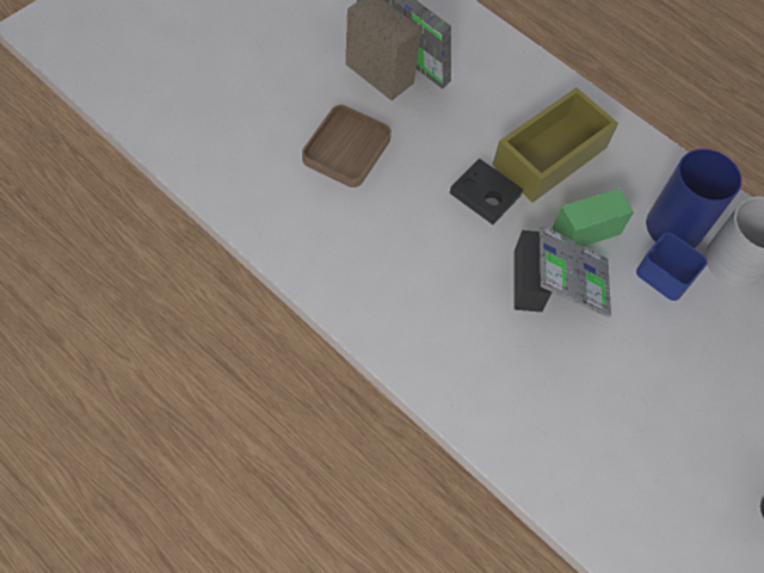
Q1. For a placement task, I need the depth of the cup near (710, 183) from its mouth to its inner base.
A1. 4.5 in

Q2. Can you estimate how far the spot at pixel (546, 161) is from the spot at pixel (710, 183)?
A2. 8.5 in

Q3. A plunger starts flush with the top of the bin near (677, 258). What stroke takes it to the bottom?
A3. 1.5 in

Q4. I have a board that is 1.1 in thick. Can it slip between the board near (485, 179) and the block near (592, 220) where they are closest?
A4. yes

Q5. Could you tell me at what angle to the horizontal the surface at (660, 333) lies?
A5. 0°

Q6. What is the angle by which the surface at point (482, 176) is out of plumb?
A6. 89°

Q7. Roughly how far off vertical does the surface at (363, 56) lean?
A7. 0°

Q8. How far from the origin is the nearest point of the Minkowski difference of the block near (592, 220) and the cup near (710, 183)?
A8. 1.5 in

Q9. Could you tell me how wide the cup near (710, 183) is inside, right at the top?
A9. 2.9 in

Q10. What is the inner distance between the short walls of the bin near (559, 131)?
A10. 5.4 in

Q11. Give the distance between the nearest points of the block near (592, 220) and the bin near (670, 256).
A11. 1.8 in

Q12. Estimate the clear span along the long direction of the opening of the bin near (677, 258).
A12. 2.4 in

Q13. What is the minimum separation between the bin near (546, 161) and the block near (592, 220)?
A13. 1.8 in

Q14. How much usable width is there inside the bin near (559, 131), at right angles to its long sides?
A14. 2.6 in

